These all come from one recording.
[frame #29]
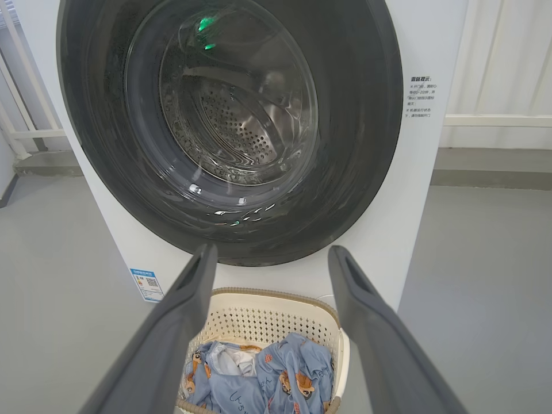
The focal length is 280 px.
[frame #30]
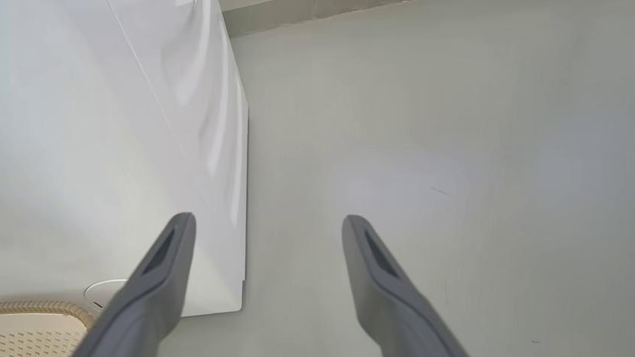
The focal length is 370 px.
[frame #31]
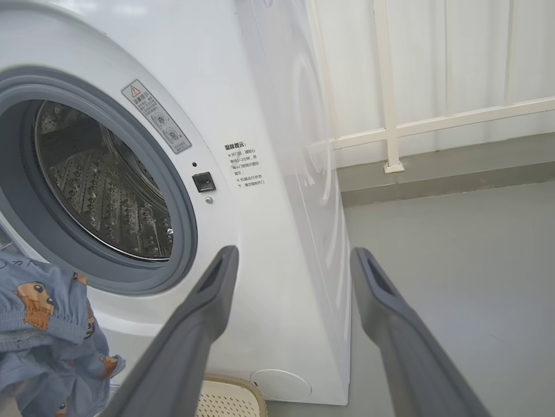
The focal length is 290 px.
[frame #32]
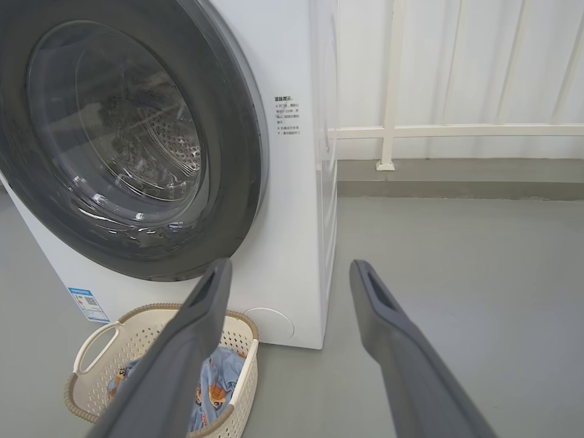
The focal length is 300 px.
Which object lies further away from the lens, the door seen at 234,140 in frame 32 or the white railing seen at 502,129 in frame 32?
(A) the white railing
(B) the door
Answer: A
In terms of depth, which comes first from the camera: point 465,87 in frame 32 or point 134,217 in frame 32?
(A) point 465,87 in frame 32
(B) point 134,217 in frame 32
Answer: B
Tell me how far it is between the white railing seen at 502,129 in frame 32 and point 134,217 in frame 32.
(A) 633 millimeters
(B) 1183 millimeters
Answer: B
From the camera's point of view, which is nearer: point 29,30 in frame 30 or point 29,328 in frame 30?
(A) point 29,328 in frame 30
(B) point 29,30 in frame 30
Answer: B
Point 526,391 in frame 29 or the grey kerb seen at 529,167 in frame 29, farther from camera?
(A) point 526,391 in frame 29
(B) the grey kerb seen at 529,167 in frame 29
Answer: B
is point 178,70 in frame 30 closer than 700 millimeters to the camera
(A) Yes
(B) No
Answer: A
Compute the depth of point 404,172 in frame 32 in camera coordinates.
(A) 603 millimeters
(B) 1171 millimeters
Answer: B
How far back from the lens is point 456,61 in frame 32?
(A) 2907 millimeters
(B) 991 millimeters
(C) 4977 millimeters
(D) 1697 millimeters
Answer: B
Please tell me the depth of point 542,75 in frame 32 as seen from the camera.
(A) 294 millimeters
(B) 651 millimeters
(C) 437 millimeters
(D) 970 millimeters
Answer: D
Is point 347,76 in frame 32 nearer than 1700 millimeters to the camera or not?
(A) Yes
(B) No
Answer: A
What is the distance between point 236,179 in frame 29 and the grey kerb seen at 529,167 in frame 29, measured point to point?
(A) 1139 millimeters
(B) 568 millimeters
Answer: A
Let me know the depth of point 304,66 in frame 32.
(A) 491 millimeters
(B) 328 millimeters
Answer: B
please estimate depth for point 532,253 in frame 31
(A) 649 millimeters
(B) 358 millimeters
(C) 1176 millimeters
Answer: A
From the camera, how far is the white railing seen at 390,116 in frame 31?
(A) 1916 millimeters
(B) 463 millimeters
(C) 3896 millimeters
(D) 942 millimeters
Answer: D
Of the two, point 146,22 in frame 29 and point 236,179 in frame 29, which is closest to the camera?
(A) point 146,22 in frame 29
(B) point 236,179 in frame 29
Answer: A
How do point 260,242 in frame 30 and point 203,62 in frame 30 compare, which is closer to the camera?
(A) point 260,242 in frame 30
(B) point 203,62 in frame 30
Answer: B
